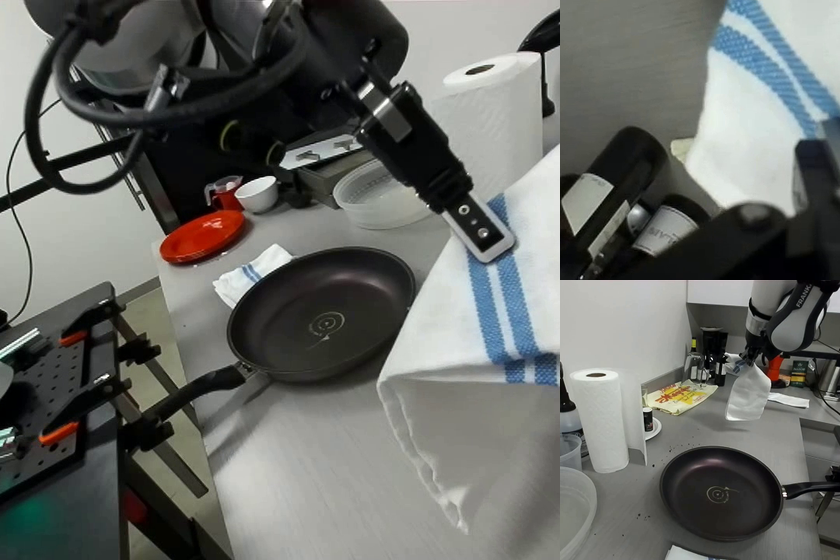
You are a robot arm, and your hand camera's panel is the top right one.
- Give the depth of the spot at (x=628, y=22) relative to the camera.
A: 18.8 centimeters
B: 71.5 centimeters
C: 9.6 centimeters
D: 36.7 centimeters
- B: 71.5 centimeters
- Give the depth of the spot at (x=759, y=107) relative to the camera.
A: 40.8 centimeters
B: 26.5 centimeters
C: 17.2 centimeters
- C: 17.2 centimeters
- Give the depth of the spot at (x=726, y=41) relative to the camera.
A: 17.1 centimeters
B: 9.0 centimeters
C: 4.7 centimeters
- A: 17.1 centimeters
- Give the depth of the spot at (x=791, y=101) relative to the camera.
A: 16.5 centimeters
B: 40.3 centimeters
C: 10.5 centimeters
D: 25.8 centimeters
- A: 16.5 centimeters
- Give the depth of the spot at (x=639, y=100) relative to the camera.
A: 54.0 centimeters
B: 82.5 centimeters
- B: 82.5 centimeters
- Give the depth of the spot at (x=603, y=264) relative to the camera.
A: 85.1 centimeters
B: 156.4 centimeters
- A: 85.1 centimeters
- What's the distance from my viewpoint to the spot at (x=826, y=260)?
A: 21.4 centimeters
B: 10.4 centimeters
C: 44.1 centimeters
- B: 10.4 centimeters
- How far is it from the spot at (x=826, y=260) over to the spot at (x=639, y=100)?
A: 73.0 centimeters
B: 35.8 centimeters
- A: 73.0 centimeters
